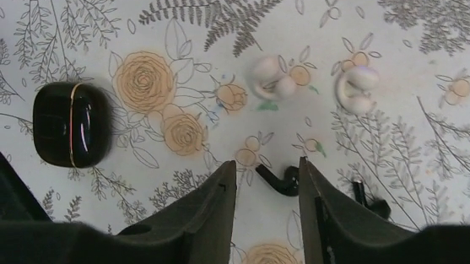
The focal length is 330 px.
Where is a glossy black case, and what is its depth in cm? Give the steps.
Pixel: (90, 114)
Edges: (71, 83), (71, 166)
Apparent size = 166 - 83 = 83 px
Real size ~ 5.0 cm
Distance from the camera = focal length * real size / apparent size = 330 * 5.0 / 83 = 19.9 cm
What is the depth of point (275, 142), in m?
0.207
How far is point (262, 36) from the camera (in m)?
0.200
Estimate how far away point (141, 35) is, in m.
0.207
